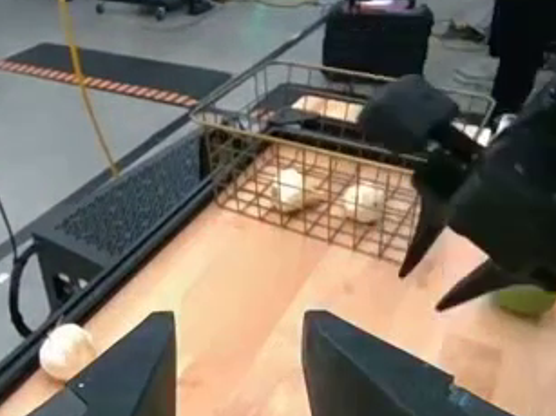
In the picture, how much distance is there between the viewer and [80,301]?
1.756 feet

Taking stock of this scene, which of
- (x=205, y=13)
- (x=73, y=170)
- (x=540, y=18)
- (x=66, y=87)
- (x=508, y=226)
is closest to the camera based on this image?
(x=508, y=226)

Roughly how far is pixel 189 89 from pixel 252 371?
2.868 meters

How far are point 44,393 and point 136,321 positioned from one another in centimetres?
11.2

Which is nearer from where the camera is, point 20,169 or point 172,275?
point 172,275

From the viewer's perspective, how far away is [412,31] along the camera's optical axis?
3.125 meters

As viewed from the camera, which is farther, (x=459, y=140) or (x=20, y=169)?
(x=20, y=169)

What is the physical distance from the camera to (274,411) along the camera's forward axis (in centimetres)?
46.6

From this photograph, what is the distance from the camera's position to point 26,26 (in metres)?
4.159

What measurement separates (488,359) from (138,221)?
78.6 cm

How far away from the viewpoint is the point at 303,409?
1.542 ft

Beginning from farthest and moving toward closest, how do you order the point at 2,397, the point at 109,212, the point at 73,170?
the point at 73,170
the point at 109,212
the point at 2,397

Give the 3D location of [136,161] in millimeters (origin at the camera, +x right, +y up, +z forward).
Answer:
(-626, 203, 2539)

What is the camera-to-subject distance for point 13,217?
2132mm

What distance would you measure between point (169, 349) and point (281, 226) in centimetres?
59.9

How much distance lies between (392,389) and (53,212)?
228.3 cm

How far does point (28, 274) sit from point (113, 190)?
0.448 meters

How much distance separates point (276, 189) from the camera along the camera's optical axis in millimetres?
724

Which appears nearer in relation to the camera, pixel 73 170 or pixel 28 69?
pixel 73 170

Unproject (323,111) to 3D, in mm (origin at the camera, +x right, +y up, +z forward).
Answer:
(64, 148, 938)

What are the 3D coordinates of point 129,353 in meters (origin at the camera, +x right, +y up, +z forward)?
(-0.022, -0.021, 0.082)

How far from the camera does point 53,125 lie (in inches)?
110.56

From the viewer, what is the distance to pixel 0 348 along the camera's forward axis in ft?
5.168
